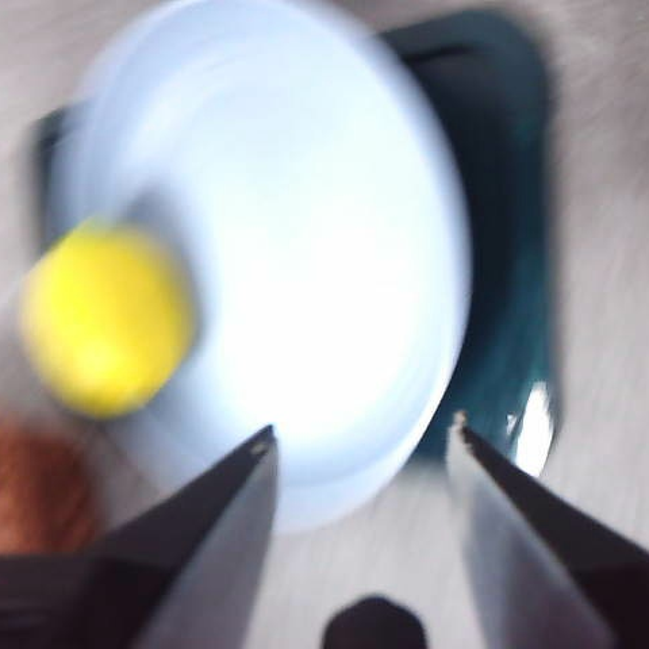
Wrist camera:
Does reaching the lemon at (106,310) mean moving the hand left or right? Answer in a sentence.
Horizontally, the lemon at (106,310) is offset from the gripper to the left.
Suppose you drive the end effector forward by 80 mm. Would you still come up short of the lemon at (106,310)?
yes
